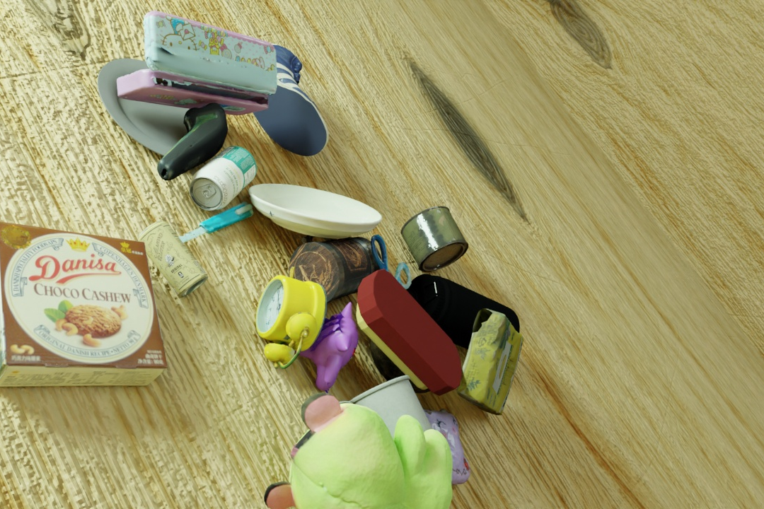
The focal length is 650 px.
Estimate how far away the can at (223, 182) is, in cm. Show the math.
Edges: (196, 204), (250, 152)
True size: about 9.6 cm
Size in the image = sqrt((250 - 196)^2 + (204 - 152)^2) = 75 px
Distance = focal length * true size / size in the image = 650 * 9.6 / 75 = 83.2 cm
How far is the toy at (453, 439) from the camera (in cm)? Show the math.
Edges: (438, 410), (466, 481)
True size: about 9.7 cm
Size in the image = sqrt((466 - 438)^2 + (481 - 410)^2) = 76 px
Distance = focal length * true size / size in the image = 650 * 9.7 / 76 = 83.0 cm
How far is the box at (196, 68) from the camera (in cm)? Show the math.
Edges: (145, 53), (277, 87)
True size: about 17.9 cm
Size in the image = sqrt((277 - 145)^2 + (87 - 53)^2) = 136 px
Distance = focal length * true size / size in the image = 650 * 17.9 / 136 = 85.6 cm
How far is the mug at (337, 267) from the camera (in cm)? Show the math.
Edges: (289, 273), (387, 264)
True size: about 13.1 cm
Size in the image = sqrt((387 - 289)^2 + (273 - 264)^2) = 98 px
Distance = focal length * true size / size in the image = 650 * 13.1 / 98 = 86.9 cm
